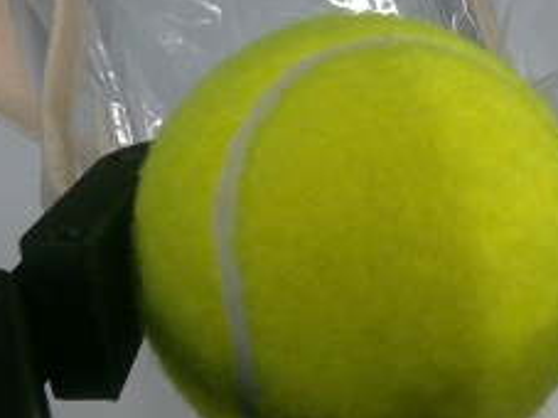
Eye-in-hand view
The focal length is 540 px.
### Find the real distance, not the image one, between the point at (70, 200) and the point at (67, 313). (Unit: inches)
0.7

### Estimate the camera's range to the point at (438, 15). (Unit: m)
0.327

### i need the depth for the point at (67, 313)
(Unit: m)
0.075

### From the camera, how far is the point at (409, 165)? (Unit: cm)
6.4

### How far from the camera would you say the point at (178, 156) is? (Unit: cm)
7.2

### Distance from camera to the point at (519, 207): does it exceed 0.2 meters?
no

